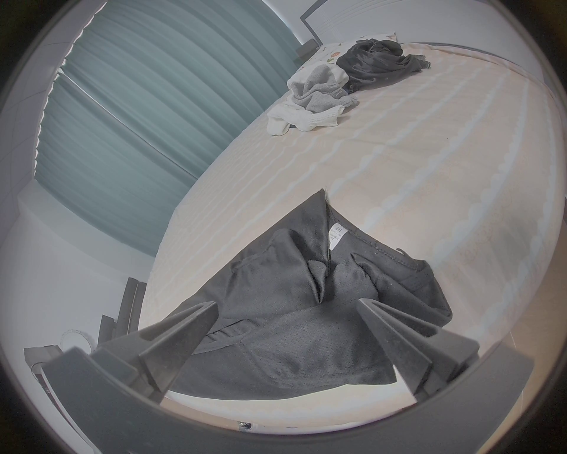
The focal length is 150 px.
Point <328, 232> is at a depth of 0.184 metres.
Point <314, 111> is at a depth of 0.328 metres.
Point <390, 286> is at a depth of 0.108 metres.
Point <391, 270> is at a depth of 0.116 metres.
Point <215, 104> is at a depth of 1.086 metres.
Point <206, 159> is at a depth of 1.406 metres.
